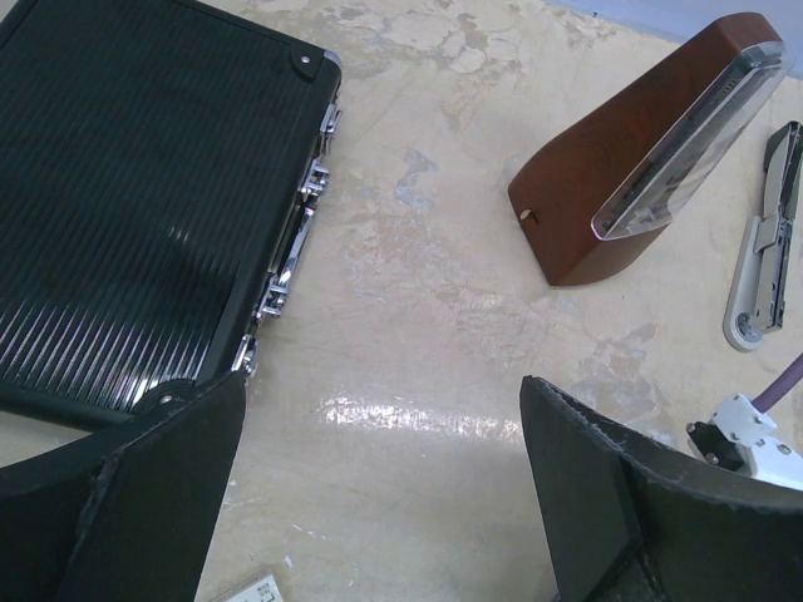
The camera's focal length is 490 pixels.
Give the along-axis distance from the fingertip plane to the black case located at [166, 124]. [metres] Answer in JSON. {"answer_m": 0.210}
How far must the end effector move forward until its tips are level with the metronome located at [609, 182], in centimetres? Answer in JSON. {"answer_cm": 20.3}
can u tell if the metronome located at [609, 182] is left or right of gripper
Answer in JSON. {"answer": "right"}
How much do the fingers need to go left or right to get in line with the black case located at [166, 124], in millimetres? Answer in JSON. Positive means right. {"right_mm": -144}
